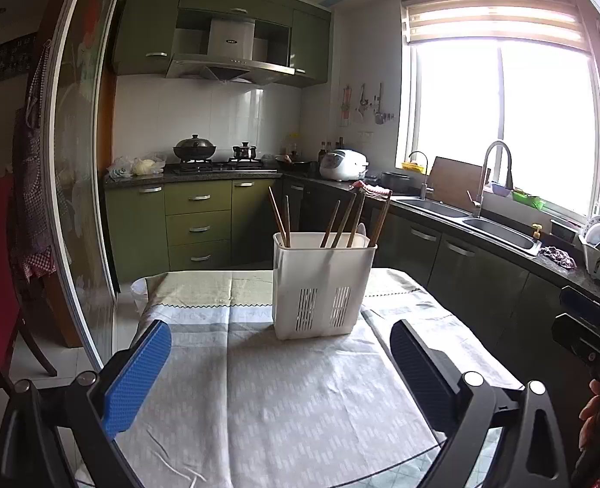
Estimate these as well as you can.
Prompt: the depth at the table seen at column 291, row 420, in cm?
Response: 26.1 centimetres or so.

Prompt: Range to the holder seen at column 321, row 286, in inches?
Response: Looks like 14.7 inches.

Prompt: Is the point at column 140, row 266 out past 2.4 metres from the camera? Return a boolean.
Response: False

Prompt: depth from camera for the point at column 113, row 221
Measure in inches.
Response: It's 54.4 inches away.

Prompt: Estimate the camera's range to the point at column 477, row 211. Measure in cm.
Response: Maybe 115.9 centimetres.

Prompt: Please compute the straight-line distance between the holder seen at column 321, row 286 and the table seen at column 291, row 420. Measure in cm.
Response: Somewhere around 18.7 centimetres.

